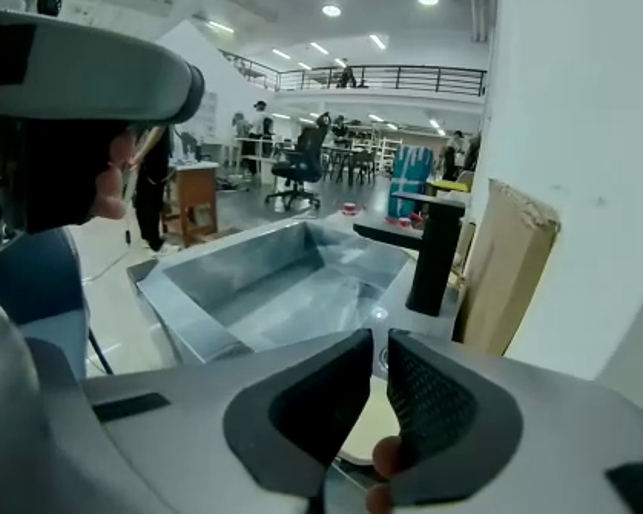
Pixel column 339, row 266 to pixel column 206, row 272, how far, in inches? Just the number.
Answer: 13.9
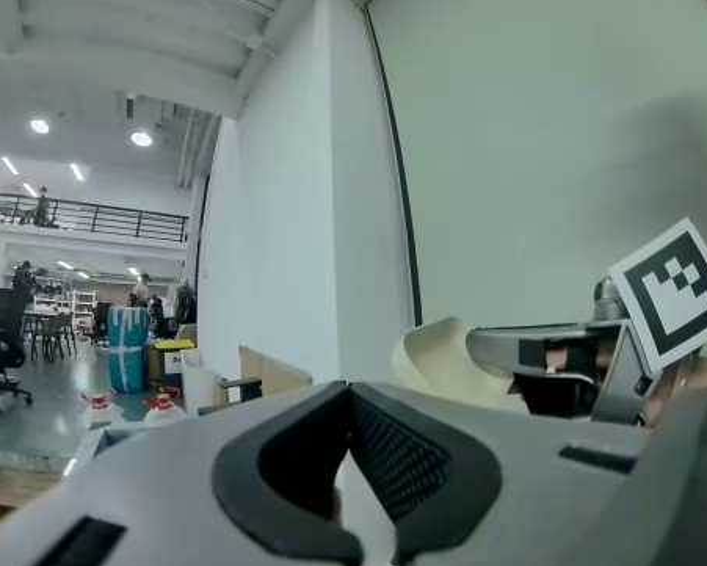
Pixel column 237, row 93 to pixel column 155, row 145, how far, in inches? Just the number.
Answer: 217.9
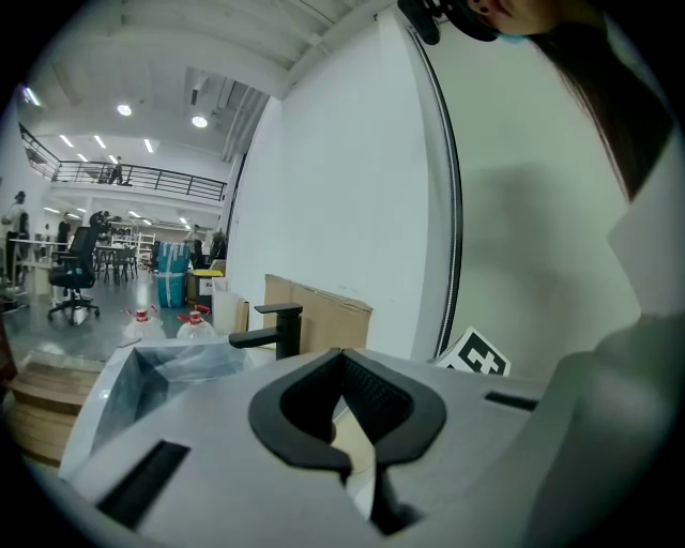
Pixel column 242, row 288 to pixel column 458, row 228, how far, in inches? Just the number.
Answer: 55.6
